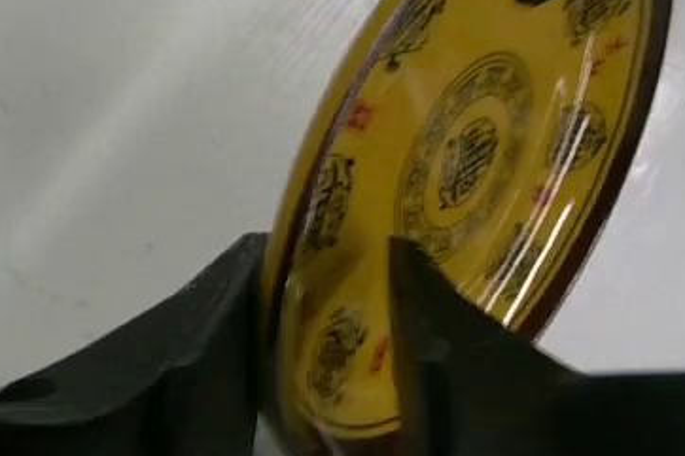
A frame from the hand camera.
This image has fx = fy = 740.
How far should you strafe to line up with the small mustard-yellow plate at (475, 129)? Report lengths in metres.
right: 0.035 metres
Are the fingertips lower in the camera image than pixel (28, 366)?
no
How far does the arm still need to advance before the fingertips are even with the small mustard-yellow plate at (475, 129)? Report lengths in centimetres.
3.8 centimetres
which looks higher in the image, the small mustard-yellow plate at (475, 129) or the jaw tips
the small mustard-yellow plate at (475, 129)
